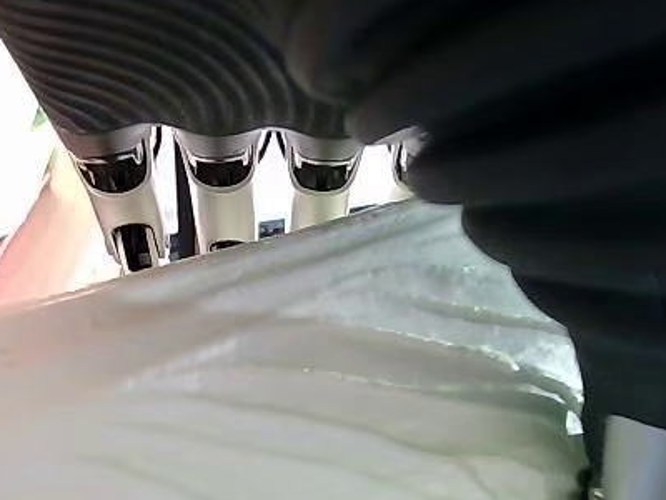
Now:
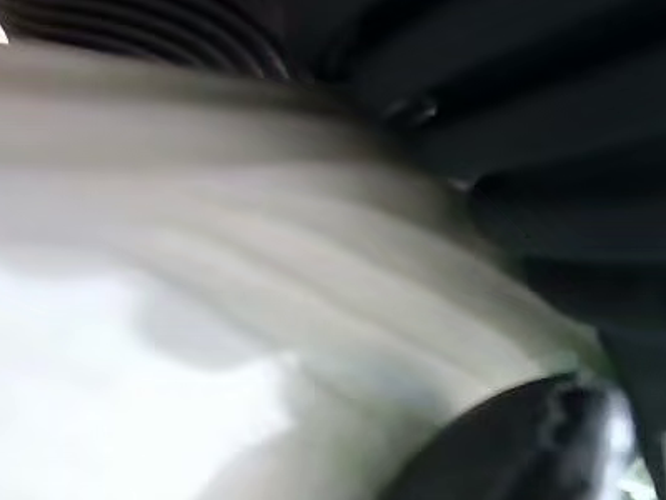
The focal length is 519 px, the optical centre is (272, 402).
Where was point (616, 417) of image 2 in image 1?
moved
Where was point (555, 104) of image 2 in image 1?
on the gripper
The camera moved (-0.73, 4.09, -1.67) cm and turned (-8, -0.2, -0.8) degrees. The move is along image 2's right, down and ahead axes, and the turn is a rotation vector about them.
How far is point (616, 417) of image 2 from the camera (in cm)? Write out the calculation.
In image 1: it moved, so can't triangulate
Depth ≈ 6.3 cm
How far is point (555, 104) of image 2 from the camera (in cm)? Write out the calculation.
In image 1: it moves with the camera, so can't triangulate
Depth ≈ 5.1 cm
